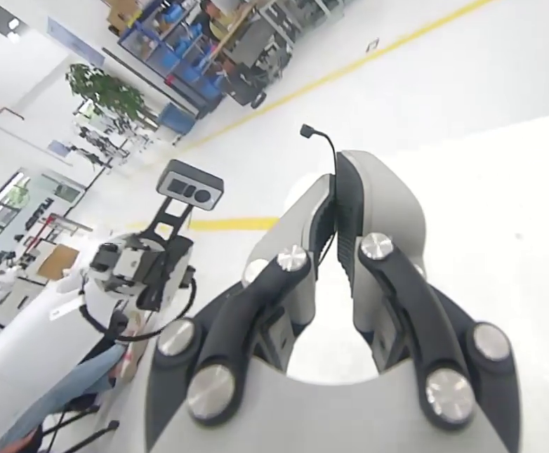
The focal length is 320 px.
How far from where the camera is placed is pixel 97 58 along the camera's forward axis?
4651 mm

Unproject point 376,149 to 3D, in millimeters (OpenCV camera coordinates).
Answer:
(586, -442, 1670)

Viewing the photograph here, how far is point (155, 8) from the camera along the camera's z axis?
4.306m

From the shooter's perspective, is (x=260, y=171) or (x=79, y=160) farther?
(x=79, y=160)

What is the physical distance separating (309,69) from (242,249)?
2050mm

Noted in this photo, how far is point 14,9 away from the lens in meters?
4.291

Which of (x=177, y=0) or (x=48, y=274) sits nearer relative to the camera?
(x=48, y=274)

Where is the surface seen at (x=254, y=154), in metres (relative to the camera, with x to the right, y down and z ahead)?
(-0.167, -0.702, 3.006)

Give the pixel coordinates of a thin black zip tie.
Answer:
(308, 130)

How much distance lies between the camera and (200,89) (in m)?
5.017

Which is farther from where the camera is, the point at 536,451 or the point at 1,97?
the point at 1,97

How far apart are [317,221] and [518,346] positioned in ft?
1.087

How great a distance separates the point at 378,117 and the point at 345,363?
168.0cm

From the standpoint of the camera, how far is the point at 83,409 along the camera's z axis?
2.620 m

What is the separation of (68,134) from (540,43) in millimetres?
7406

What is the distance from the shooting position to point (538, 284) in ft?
0.994

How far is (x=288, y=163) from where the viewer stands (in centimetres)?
240.4

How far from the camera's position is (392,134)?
5.287 ft
